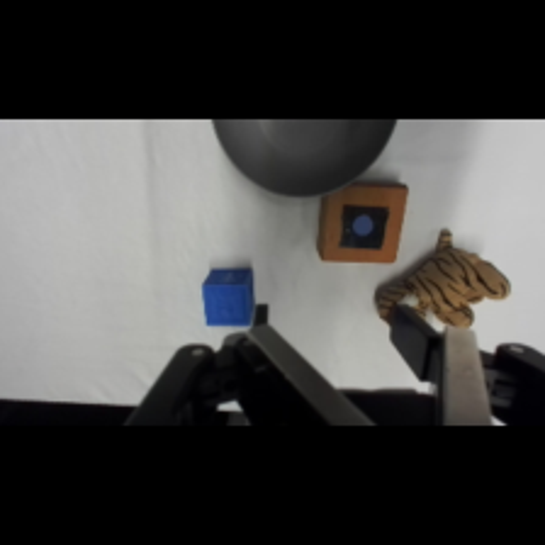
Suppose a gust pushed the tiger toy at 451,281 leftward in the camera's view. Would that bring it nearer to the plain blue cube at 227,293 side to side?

Yes

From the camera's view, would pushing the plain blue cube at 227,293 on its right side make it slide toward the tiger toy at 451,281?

No

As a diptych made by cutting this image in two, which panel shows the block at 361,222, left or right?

Right

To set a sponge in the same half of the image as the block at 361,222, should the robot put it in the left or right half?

Right

